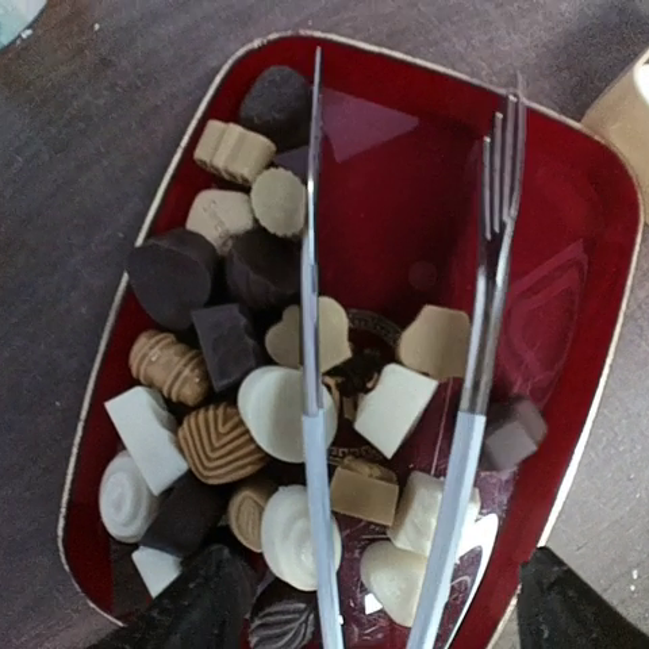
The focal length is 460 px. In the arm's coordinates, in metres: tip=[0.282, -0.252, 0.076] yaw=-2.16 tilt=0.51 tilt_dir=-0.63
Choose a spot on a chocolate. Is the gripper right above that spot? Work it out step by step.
Chocolate: pixel (171, 267)
Where the gripper would land: (376, 517)
Gap right in the image ≈ -0.064 m
Gap up in the image ≈ 0.078 m
Image right, in the arm's axes = (cos(yaw), sin(yaw)) = (cos(-2.16), sin(-2.16)) = (-0.556, -0.831)
Image up, in the arm's axes = (-sin(yaw), cos(yaw)) = (0.831, -0.556)
Move = gap right × image right + gap up × image up = -0.064 × (-0.556, -0.831) + 0.078 × (0.831, -0.556) = (0.100, 0.010) m
Goal = tip + move = (0.282, -0.252) + (0.100, 0.010) = (0.382, -0.242) m
Length of the move = √(0.100² + 0.010²) = 0.100 m
Lined up (within 0.02 m)? 0.100 ≥ 0.02, so no
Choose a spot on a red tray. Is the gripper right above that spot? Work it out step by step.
Red tray: pixel (406, 121)
Where the gripper would land: (376, 517)
Gap right in the image ≈ 0.013 m
Gap up in the image ≈ 0.143 m
Image right, in the arm's axes = (cos(yaw), sin(yaw)) = (cos(-2.16), sin(-2.16)) = (-0.556, -0.831)
Image up, in the arm's axes = (-sin(yaw), cos(yaw)) = (0.831, -0.556)
Move = gap right × image right + gap up × image up = 0.013 × (-0.556, -0.831) + 0.143 × (0.831, -0.556) = (0.112, -0.090) m
Goal = tip + move = (0.282, -0.252) + (0.112, -0.090) = (0.394, -0.342) m
Length of the move = √(0.112² + (-0.090)²) = 0.144 m
Lined up (within 0.02 m)? 0.144 ≥ 0.02, so no
